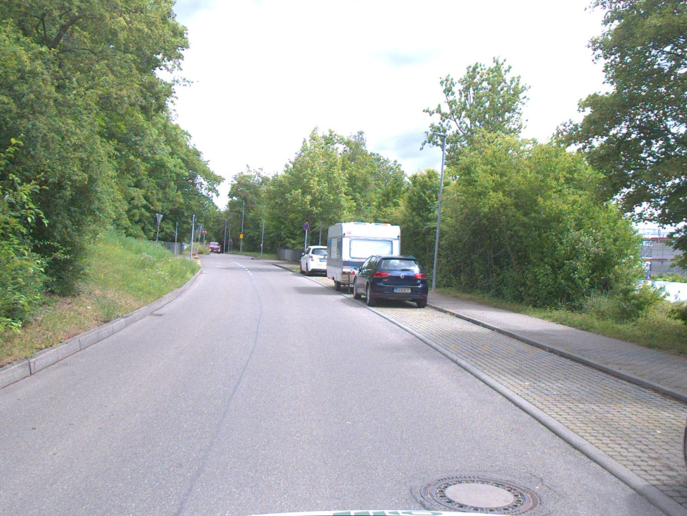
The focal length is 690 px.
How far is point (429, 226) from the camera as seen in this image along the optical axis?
30.0m

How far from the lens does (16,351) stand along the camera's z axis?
8.66 metres

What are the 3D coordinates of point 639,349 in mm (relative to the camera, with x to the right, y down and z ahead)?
(5064, 1493, 11820)

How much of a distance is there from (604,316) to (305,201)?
2800 cm

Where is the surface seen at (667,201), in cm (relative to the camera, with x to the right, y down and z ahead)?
(594, -99, 1264)

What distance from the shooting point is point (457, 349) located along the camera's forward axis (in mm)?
11357

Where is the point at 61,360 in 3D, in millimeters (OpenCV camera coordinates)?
(-3873, 1345, 9572)

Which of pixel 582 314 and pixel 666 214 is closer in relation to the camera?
pixel 666 214

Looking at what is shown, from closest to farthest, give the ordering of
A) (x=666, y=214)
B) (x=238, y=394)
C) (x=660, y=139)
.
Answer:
(x=238, y=394), (x=660, y=139), (x=666, y=214)

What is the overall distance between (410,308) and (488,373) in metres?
10.4

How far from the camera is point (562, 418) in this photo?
6.59 m

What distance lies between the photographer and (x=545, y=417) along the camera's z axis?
6.55 metres

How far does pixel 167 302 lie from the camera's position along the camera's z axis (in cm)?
1912

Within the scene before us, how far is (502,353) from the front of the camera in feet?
36.4

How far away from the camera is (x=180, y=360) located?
9997 mm

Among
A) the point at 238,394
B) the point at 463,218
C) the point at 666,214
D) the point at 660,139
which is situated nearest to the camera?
the point at 238,394

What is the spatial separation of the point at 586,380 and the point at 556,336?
15.1 feet

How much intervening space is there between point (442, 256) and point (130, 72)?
1984cm

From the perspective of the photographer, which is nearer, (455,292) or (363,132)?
(455,292)

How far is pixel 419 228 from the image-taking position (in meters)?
31.7

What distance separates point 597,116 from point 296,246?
58.6m

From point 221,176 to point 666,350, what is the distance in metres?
59.5

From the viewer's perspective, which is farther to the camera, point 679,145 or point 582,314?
point 582,314
